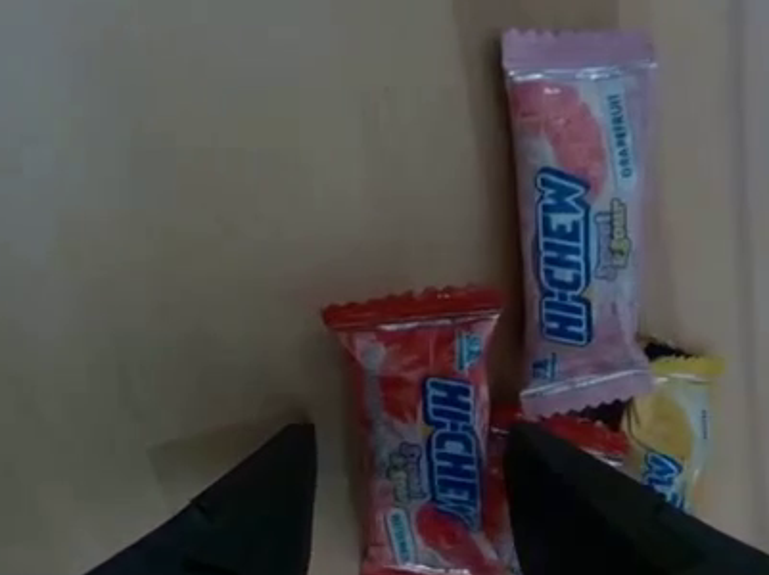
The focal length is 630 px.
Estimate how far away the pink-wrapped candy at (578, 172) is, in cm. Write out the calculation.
Real span: about 6.1 cm
Opposite edges: (578, 33), (578, 407)
Span in the image = 407 - 33 = 374 px
Depth = focal length * real span / span in the image = 630 * 6.1 / 374 = 10.3 cm
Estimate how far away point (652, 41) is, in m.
0.102
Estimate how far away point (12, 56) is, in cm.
8.4
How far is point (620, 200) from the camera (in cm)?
9.9
